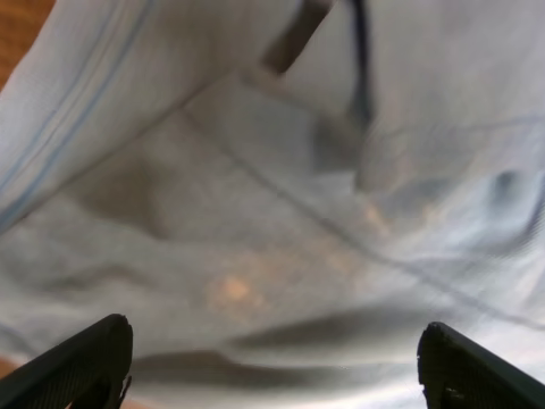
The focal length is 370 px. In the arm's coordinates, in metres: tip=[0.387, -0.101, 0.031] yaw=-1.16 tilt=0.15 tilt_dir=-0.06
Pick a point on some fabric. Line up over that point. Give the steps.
Fabric: pixel (136, 197)
Where the gripper would land: (268, 269)
Gap right in the picture ≈ -0.042 m
Gap up in the picture ≈ 0.026 m
Picture right, in the arm's axes = (cos(yaw), sin(yaw)) = (cos(-1.16), sin(-1.16)) = (0.399, -0.917)
Picture up, in the arm's axes = (-sin(yaw), cos(yaw)) = (0.917, 0.399)
Move = gap right × picture right + gap up × picture up = -0.042 × (0.399, -0.917) + 0.026 × (0.917, 0.399) = (0.007, 0.049) m
Target = tip + move = (0.387, -0.101) + (0.007, 0.049) = (0.394, -0.052) m
Length of the move = √(0.007² + 0.049²) = 0.049 m
Lined up to begin with (within 0.02 m)? 0.049 ≥ 0.02, so no
